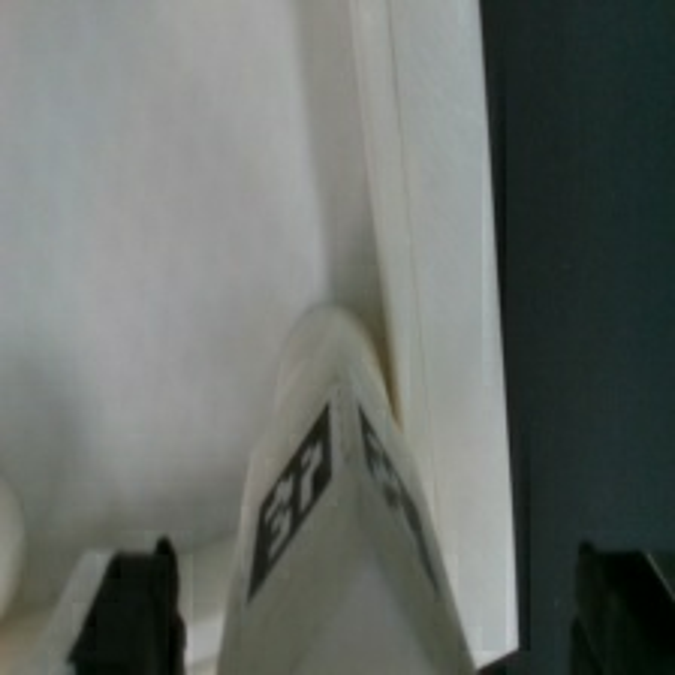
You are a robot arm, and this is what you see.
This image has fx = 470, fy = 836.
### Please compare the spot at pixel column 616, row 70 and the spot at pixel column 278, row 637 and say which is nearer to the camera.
The spot at pixel column 278, row 637

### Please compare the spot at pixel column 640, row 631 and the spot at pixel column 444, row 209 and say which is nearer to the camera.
The spot at pixel column 640, row 631

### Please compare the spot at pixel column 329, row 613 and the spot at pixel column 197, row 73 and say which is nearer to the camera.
The spot at pixel column 329, row 613

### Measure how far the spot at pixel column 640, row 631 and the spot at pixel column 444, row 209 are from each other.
About 6.8 centimeters

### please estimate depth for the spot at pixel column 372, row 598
About 6.3 centimeters

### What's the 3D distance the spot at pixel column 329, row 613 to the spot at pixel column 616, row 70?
About 13.8 centimeters

